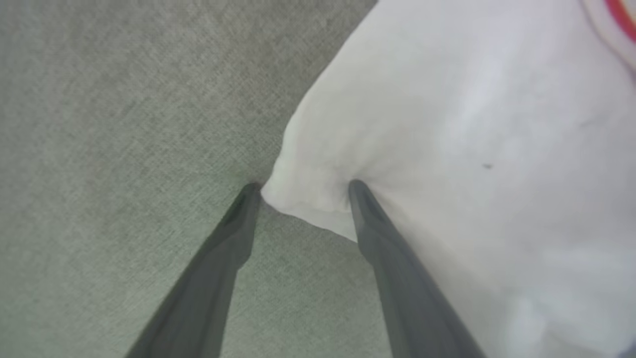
Estimate how far from the lens the surface at (x=216, y=157) is. I need it in m. 0.090
what depth is the surface at (x=277, y=94) at
I need it in m. 0.082
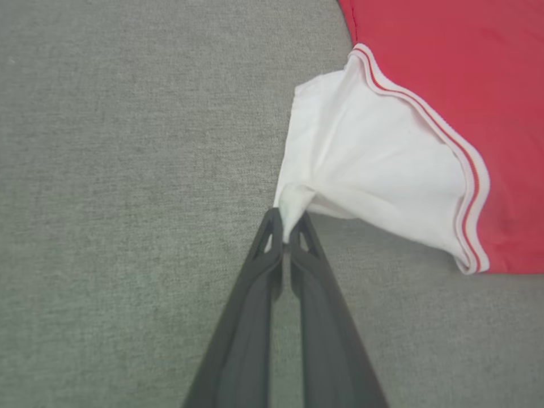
Estimate how far from the lens the surface at (x=117, y=42) is. I need it in m. 0.184
what depth is the surface at (x=12, y=168) at
I need it in m. 0.147
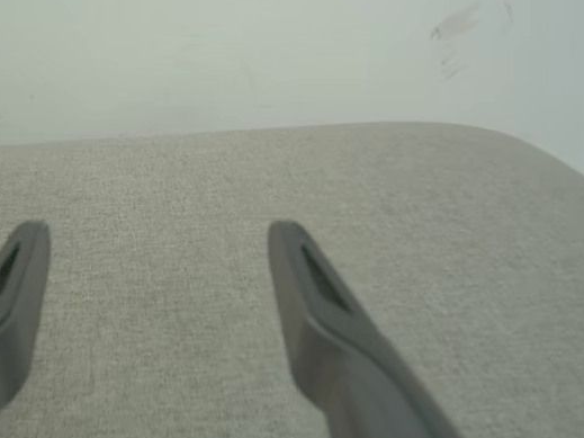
Estimate how far from the lens the surface at (x=355, y=377) is. I need it in m. 0.079
what depth is the surface at (x=88, y=213) at
I need it in m. 0.286
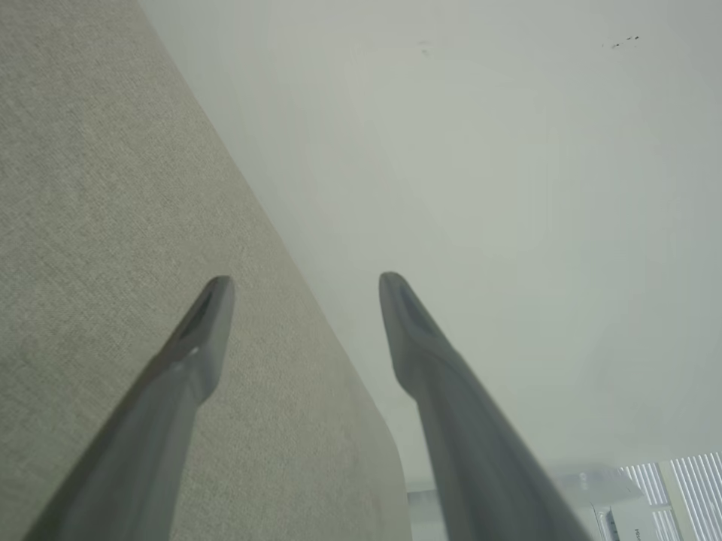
Estimate how far from the lens the surface at (x=668, y=197) is. I need it in m. 0.666
what depth is the surface at (x=576, y=256) at
I need it in m. 0.735
